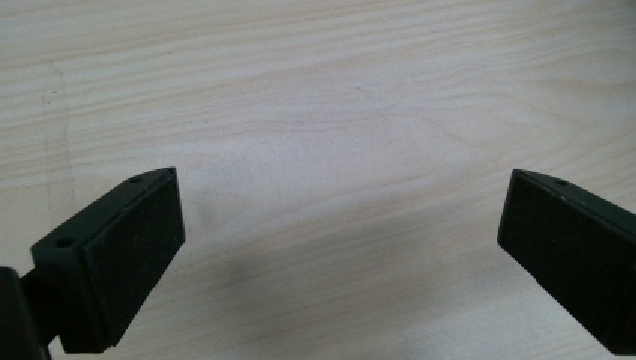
How far does the camera sit from the point at (x=488, y=216)? Answer in centimeters.
12.8
Depth reading at the point at (x=336, y=128)? Answer in centimeters.
13.5
Say the depth of the point at (x=447, y=153). Answer in centimeters.
13.4
